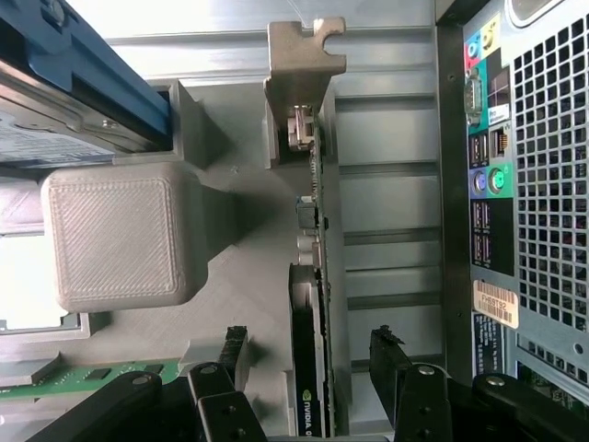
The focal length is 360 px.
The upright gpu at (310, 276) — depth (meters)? 0.141 meters.
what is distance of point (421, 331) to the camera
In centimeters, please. It's roughly 22.2 centimeters from the lens.
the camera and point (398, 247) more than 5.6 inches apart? Yes
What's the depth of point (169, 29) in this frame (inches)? It's 8.2 inches away.
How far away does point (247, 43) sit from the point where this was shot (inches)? 8.3 inches, roughly.
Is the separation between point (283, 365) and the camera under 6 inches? No
